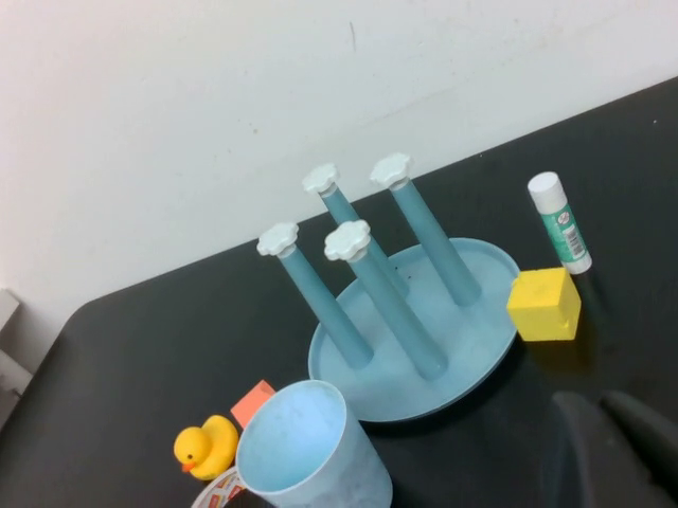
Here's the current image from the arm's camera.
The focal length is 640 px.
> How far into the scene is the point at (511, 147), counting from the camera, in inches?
21.8
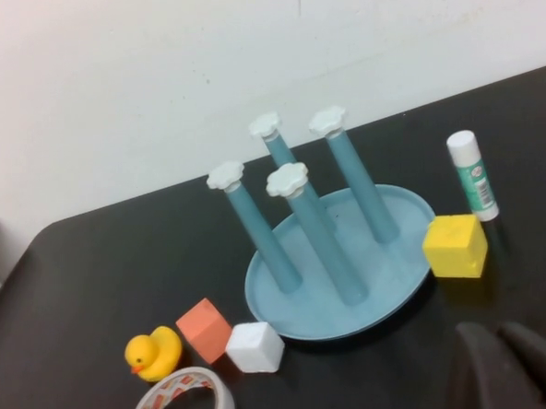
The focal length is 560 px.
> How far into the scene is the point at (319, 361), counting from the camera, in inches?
15.5
